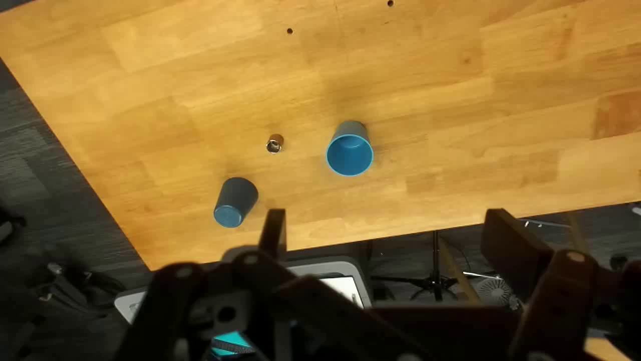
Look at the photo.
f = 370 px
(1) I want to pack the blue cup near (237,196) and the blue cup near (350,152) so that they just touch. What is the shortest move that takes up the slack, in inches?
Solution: 7.3
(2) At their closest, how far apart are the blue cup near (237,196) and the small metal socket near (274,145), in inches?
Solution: 4.8
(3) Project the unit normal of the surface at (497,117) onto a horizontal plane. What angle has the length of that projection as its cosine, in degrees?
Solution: 90
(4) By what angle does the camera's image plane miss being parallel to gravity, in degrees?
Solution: 57
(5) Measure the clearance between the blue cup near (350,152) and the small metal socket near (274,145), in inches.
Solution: 3.1
